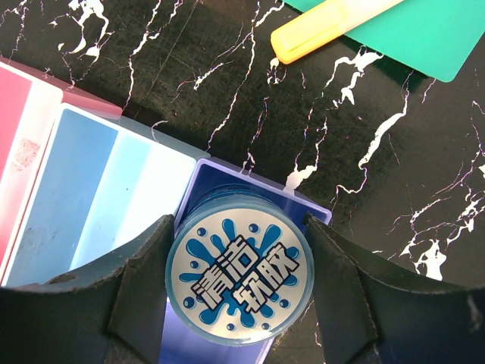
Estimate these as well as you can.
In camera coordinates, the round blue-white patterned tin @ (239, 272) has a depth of 12 cm.
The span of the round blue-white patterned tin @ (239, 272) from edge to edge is 6 cm.
